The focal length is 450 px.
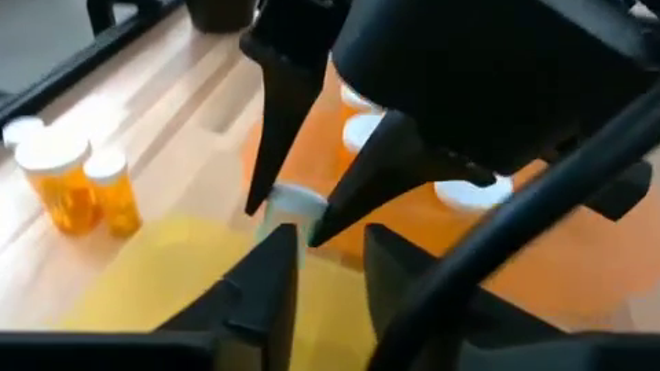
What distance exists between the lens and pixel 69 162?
0.27m

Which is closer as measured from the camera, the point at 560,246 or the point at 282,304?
the point at 282,304

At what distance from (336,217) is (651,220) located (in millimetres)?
326

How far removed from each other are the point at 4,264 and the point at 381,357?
0.32 m

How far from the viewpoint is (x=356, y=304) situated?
11.53 inches

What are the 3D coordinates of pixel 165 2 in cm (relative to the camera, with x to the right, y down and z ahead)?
(-22.2, -24.8, 57.6)

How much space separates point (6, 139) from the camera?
0.29m

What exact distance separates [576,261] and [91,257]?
0.34 meters

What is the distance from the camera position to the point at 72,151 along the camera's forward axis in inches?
10.96

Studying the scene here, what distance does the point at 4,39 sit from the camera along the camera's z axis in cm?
220.2

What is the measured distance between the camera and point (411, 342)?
72mm

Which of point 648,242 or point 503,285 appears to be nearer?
point 503,285

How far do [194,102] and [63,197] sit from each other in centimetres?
18.7

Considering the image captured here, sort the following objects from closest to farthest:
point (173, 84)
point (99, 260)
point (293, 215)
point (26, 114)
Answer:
1. point (293, 215)
2. point (99, 260)
3. point (26, 114)
4. point (173, 84)

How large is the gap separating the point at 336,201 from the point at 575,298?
0.23m

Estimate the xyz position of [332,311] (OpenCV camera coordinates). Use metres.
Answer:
(0.001, 0.080, 0.288)

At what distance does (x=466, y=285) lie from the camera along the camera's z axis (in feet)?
0.23

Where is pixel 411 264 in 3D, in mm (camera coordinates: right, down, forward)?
(15, 14, 83)

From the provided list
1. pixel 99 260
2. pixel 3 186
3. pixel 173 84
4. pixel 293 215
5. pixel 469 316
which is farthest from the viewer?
pixel 173 84

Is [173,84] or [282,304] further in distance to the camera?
[173,84]

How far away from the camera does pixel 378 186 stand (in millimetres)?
155

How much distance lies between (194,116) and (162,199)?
11.5 cm

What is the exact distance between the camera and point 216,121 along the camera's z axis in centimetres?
42.7
